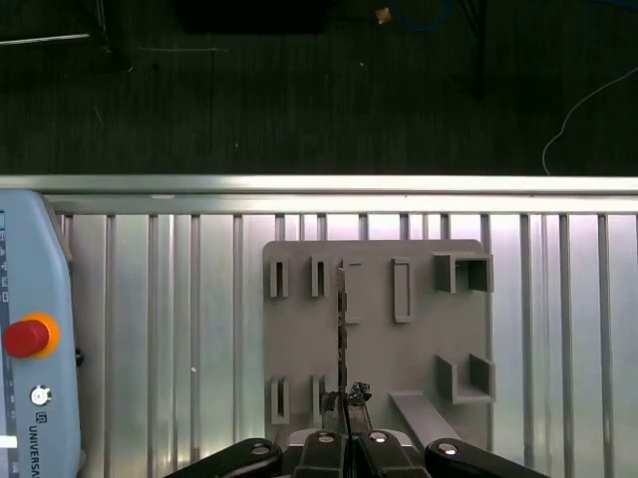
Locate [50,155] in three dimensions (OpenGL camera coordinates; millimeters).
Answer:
(-794, 263, -1160)

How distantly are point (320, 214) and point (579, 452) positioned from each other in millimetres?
342

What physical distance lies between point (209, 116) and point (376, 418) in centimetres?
105.0

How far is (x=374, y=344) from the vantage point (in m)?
0.367

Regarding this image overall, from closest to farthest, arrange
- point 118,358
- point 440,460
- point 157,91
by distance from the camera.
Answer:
point 440,460 < point 118,358 < point 157,91

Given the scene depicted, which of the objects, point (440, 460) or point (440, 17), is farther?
point (440, 17)

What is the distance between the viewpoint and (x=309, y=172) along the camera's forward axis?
1.185 meters

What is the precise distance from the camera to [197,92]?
3.868 feet

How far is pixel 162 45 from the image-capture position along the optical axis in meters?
1.179

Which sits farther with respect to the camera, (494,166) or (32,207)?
(494,166)

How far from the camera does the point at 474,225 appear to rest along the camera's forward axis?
0.382 metres

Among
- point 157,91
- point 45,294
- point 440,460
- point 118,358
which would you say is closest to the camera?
point 440,460

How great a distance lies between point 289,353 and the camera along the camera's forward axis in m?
0.364

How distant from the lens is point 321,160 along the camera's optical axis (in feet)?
3.896

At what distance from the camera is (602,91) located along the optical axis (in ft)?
4.120

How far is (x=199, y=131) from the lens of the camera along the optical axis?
1.176 meters

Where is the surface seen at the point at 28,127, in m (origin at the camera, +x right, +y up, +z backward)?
(-0.861, 0.347, -1.162)

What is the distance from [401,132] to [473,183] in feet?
2.873

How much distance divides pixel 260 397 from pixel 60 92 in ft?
4.043

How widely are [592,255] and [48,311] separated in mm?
499

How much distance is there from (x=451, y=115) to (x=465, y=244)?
3.184 ft

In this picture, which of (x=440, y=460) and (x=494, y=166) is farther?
(x=494, y=166)

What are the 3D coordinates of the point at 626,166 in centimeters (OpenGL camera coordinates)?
(99.0, 24.9, -125.1)
